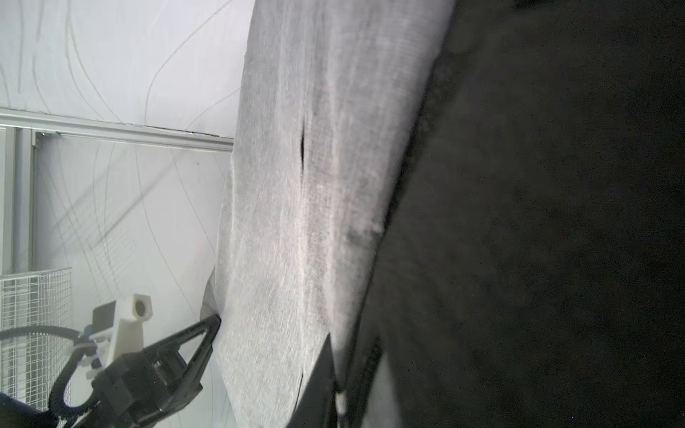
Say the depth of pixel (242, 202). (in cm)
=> 25.3
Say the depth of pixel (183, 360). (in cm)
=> 28.0
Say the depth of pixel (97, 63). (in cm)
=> 37.9
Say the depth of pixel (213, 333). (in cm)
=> 29.7
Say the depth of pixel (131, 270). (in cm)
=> 54.8
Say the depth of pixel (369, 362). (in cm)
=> 7.8
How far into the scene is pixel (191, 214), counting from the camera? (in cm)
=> 63.3
